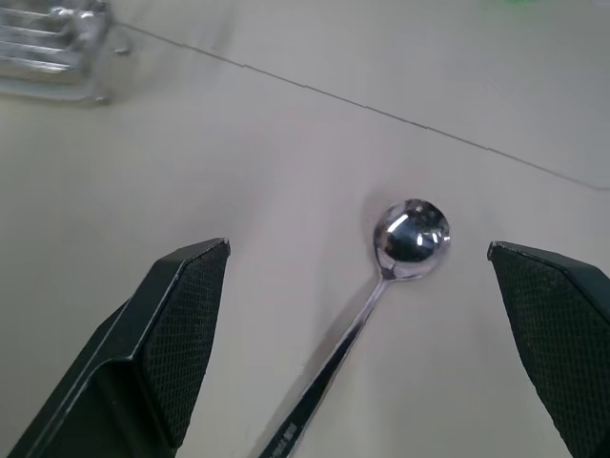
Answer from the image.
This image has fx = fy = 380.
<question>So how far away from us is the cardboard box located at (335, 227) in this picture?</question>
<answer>not in view</answer>
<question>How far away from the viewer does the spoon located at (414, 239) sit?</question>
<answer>8.4 inches</answer>
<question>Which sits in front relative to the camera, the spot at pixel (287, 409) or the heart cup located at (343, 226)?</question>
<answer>heart cup not visible</answer>
